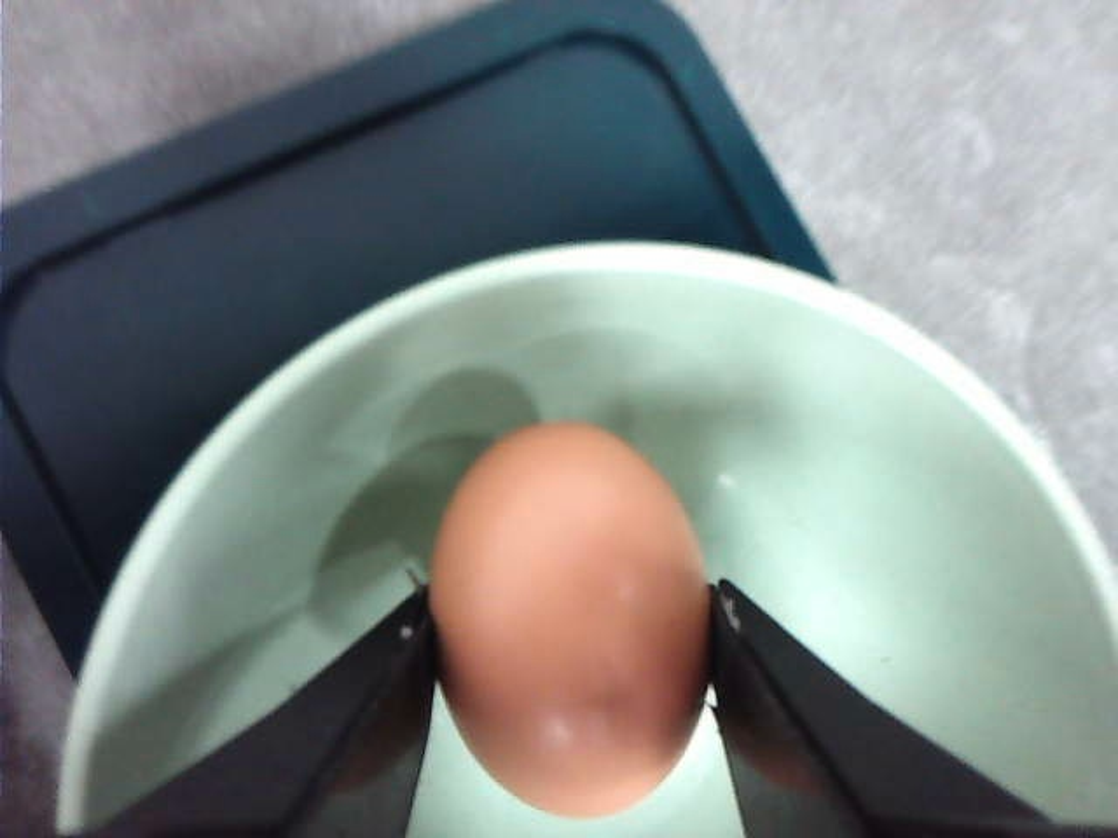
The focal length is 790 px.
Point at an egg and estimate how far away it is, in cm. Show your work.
Pixel: (572, 594)
Endpoints: (434, 619), (708, 619)
Apparent span = 708 − 434 = 274 px
True span ≈ 3.9 cm
Depth = focal length × true span / apparent span = 790 × 3.9 / 274 = 11.2 cm
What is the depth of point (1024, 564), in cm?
11.5
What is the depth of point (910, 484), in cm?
12.4
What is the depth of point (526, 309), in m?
0.112
